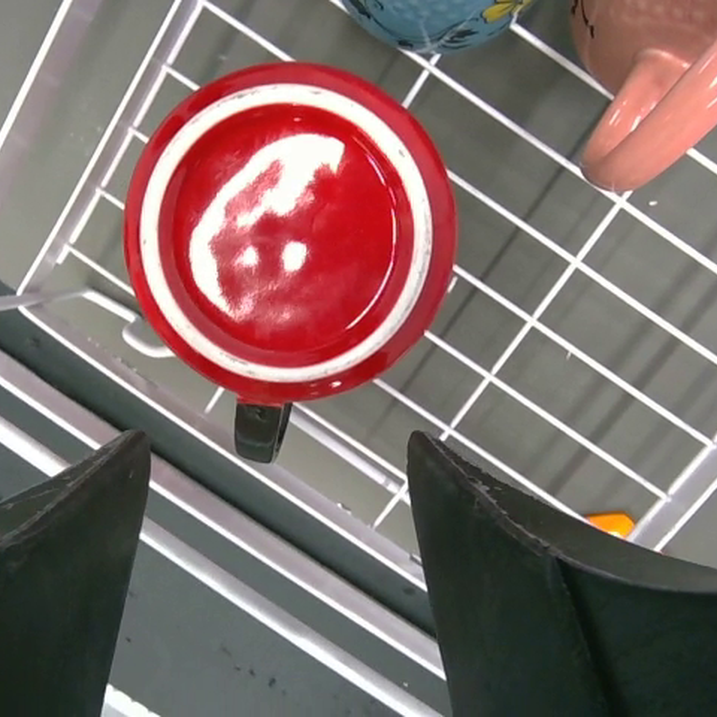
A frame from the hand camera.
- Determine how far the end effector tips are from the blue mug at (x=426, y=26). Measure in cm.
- around 13.5 centimeters
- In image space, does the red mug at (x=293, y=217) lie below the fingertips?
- no
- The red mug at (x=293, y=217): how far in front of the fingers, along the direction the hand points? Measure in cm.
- around 4.4 centimeters
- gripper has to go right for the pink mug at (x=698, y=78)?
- yes
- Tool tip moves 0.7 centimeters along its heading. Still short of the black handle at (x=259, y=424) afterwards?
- yes
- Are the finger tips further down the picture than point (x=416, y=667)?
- no
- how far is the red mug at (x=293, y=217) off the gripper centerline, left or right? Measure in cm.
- right: 0.4 centimeters
